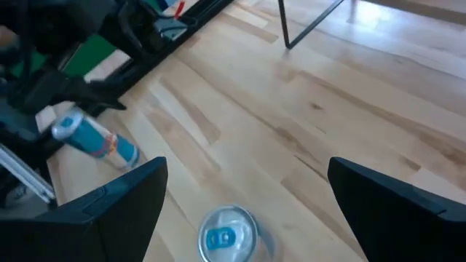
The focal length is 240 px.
[INFO] the can at (x=76, y=129) horizontal side vs hand: left
[INFO] gripper approach offset of the can at (x=76, y=129): 214 mm
